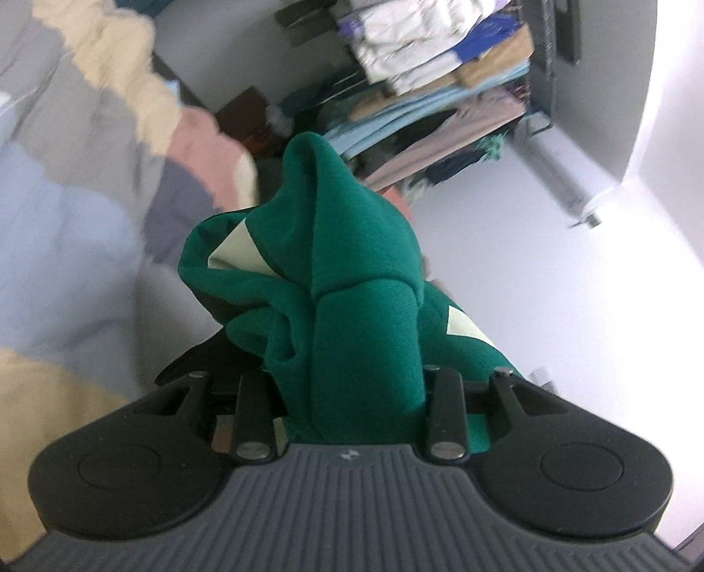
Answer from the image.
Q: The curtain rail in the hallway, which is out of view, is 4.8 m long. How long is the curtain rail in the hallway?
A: The curtain rail in the hallway is 4.8 m long.
Q: How far does the camera sit from the white wall at 528,286, in centimetres? Round it. Don't use digits.
A: one hundred eighty-four centimetres
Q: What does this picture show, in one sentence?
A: It shows a gripper holding a bunched green cloth item in a room with a patchwork cover and a rack of folded clothes.
Q: How far is the white wall at 528,286 from point 280,341, in centimetres? Round it. Don't use digits.
A: two hundred nine centimetres
Q: At what distance from the camera does point 447,435 appear, in centimetres? Round it. Don't use digits.
A: seven centimetres
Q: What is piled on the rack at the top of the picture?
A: Folded clothes or fabrics
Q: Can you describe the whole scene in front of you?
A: My black gripper is holding up a bunched piece of green fabric with off-white patches. To the left is a bed-like surface with a patchwork cover in blue, grey, yellow and pink. Behind it, folded clothes are stacked on a rack beside a plain white wall.
